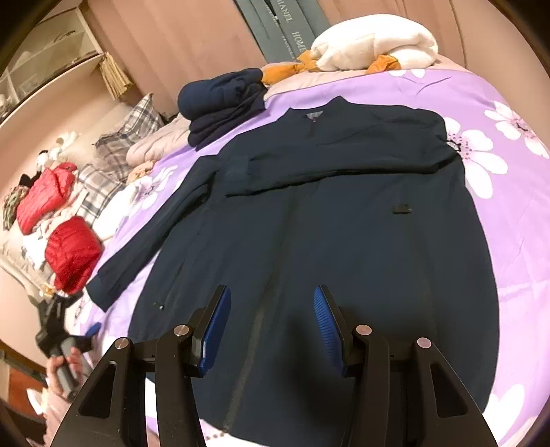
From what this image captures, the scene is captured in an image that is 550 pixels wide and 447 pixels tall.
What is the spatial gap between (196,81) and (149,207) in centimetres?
50.8

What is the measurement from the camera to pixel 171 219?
15.83 inches

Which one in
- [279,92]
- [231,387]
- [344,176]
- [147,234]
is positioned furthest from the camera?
[279,92]

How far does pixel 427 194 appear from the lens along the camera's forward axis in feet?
0.696

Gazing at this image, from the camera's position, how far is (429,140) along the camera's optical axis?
248 millimetres

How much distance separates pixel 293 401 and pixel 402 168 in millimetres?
304

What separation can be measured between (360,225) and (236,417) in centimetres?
24.5

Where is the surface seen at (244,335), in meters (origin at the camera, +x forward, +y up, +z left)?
(0.204, -0.104, 0.031)

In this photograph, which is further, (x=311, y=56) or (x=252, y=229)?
(x=311, y=56)

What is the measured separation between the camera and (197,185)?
0.428 metres

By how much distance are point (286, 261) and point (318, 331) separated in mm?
91

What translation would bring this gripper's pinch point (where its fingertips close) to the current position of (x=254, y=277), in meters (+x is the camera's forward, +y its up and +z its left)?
(0.118, -0.013, 0.024)

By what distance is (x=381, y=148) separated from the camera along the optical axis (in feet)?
0.973

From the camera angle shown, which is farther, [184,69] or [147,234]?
[184,69]

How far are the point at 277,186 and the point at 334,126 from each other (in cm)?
20.7

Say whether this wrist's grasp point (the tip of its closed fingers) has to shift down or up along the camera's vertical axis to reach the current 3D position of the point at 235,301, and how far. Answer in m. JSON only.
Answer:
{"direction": "down", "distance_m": 0.039}

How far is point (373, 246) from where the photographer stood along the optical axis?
0.203 m

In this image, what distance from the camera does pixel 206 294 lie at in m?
0.261

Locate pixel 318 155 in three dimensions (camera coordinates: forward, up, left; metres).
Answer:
(0.314, 0.126, -0.069)

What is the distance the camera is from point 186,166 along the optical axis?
24.87 inches

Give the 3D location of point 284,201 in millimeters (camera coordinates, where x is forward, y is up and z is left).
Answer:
(321, 53, -15)

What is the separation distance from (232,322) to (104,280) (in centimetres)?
36.8

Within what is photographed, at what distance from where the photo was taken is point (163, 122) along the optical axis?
1.221 m

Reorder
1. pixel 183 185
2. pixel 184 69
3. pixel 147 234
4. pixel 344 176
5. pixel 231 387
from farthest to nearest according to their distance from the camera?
pixel 184 69, pixel 183 185, pixel 147 234, pixel 344 176, pixel 231 387

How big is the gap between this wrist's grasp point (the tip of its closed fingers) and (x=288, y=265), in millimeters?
111

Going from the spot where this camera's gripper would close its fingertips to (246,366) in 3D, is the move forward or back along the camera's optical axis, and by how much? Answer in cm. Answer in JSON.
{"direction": "forward", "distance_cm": 5.3}

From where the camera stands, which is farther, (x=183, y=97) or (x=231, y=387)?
(x=183, y=97)
